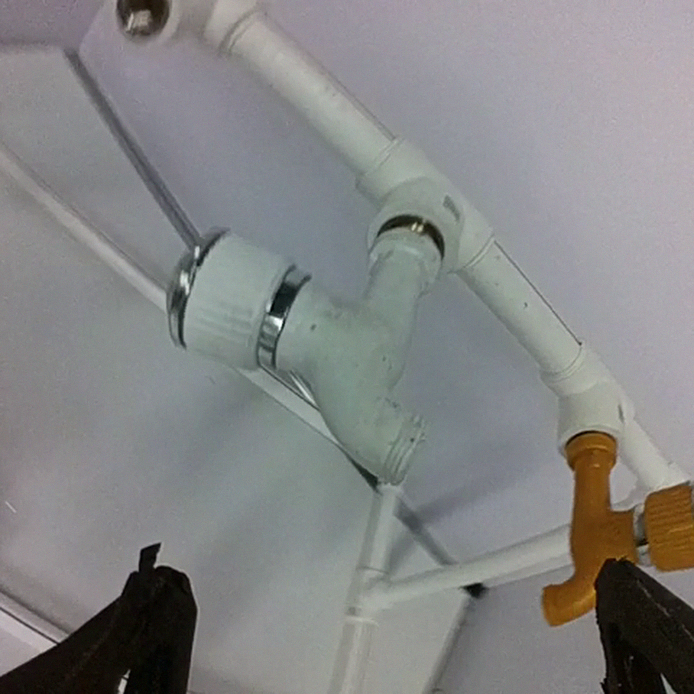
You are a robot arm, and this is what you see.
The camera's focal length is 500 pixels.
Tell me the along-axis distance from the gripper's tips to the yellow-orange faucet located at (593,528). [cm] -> 8.6
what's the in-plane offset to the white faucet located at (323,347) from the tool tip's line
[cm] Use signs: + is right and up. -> (-2.1, +2.6)
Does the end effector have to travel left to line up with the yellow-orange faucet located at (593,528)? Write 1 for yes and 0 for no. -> 0
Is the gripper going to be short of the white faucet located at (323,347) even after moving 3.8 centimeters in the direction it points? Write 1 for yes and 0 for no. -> 1
